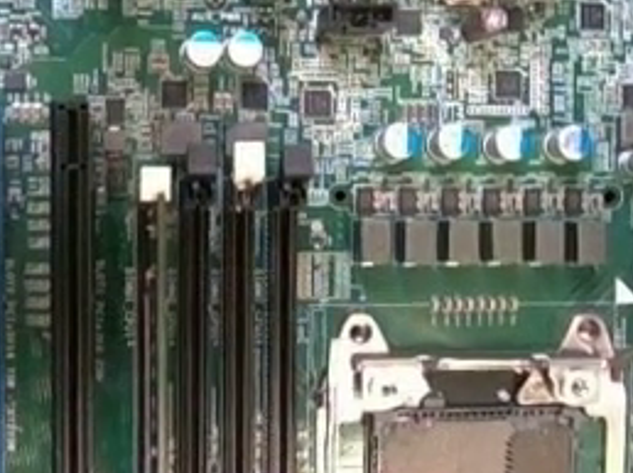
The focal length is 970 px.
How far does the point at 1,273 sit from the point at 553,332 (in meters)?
0.132

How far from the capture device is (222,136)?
22.6 centimetres

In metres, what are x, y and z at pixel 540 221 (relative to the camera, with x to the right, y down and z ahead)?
(0.051, -0.003, 0.238)

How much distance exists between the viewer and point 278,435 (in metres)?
0.225

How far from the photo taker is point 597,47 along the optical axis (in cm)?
24.9

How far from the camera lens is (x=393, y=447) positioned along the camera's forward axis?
23.3cm

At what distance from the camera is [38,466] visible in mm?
215

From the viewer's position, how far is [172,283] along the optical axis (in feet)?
0.726

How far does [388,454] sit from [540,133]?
0.278ft

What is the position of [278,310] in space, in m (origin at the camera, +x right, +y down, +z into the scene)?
(-0.009, 0.017, 0.226)

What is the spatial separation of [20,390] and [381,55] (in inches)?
4.54

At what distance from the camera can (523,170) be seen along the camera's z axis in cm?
24.4

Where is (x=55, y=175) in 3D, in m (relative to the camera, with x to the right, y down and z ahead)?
(-0.057, -0.014, 0.207)

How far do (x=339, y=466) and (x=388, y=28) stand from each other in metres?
0.102

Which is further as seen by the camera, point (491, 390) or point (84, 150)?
point (491, 390)

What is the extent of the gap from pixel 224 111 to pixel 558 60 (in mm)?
81

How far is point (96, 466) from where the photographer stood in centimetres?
21.8

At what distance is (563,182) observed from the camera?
0.246 metres

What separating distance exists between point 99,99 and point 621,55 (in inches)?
4.96

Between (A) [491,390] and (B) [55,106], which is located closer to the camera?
(B) [55,106]

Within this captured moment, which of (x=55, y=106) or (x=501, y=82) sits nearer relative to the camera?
(x=55, y=106)
